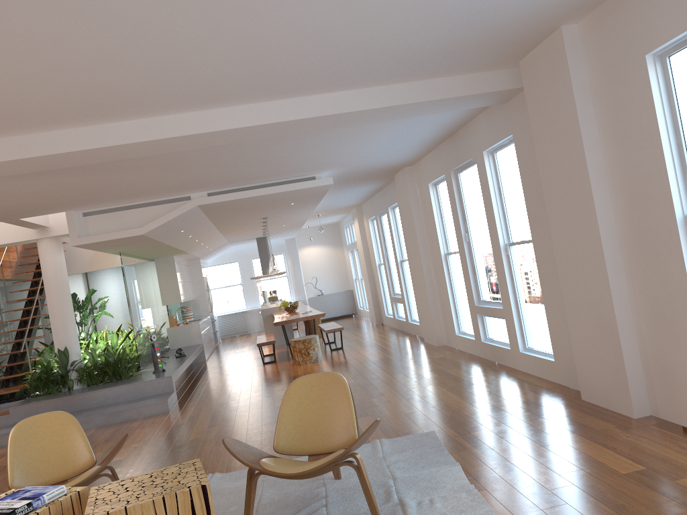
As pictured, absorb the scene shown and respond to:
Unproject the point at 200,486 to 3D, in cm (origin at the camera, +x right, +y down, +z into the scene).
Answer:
(-66, 106, 274)

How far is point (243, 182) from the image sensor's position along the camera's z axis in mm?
7629

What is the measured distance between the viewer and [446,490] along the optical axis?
3.48m

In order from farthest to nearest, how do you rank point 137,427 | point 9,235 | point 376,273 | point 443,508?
point 376,273 > point 9,235 > point 137,427 > point 443,508

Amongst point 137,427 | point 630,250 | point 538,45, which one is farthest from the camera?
point 137,427

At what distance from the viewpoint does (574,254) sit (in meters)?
4.54

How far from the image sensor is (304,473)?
10.4ft

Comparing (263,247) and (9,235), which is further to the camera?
(263,247)

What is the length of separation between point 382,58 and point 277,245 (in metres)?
13.7

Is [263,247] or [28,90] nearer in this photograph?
[28,90]

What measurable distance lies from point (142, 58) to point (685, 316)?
360 centimetres

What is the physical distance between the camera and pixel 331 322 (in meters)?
11.5

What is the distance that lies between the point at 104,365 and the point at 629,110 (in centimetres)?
751

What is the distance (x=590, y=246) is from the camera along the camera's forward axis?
4315 millimetres

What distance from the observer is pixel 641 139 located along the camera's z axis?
12.3 feet

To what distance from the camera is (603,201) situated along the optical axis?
13.7ft

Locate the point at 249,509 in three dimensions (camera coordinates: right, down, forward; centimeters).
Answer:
(-53, 143, 337)

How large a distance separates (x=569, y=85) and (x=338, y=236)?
1333 centimetres

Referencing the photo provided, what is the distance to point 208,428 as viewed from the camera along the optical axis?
6194 millimetres

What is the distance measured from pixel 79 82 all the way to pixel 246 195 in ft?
13.6

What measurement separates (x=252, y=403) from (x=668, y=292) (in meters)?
4.81

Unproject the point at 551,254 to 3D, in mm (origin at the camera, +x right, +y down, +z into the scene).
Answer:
(1805, -26, 5154)

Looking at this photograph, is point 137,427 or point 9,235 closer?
point 137,427
